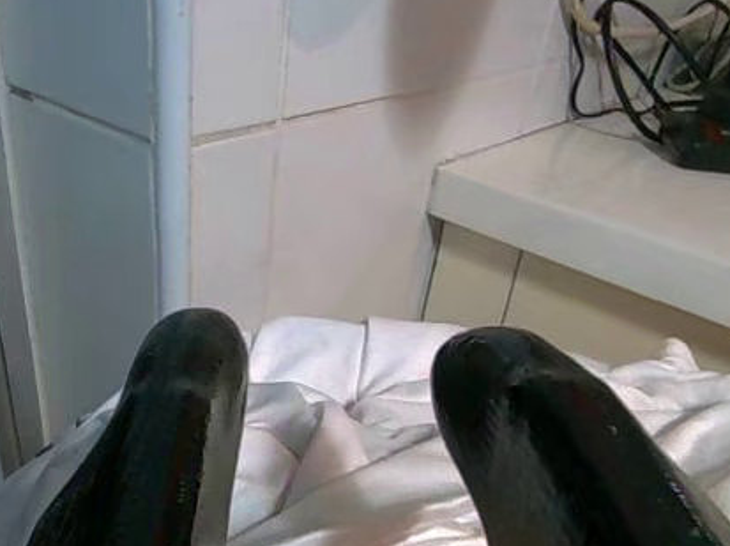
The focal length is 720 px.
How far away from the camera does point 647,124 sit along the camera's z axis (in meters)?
0.610

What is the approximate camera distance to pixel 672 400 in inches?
10.92

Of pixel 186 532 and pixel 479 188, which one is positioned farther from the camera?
pixel 479 188

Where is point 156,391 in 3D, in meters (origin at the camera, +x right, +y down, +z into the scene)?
(-0.022, 0.013, 0.074)

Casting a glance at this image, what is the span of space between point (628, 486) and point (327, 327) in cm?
21.7

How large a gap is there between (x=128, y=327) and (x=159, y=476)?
0.309 m

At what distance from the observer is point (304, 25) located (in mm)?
324

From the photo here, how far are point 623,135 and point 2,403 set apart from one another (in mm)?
503

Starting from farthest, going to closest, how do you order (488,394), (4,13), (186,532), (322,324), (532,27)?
1. (532,27)
2. (4,13)
3. (322,324)
4. (488,394)
5. (186,532)

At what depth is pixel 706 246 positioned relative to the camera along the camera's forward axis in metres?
0.410

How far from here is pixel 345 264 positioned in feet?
1.414

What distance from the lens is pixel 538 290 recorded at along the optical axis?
18.37 inches

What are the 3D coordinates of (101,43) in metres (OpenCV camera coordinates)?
(-0.111, -0.097, 0.294)

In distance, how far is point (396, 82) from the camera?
398mm

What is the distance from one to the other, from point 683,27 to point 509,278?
310 millimetres

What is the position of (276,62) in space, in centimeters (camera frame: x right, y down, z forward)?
(-4.0, -9.3, 31.9)

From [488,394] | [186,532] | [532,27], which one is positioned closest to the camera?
[186,532]

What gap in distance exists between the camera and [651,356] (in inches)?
17.07

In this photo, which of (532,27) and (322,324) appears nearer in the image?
(322,324)

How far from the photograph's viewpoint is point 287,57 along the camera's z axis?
0.323 m

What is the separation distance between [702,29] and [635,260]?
347 mm

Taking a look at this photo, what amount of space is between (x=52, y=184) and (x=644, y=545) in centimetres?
35.3

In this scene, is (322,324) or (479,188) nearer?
(322,324)
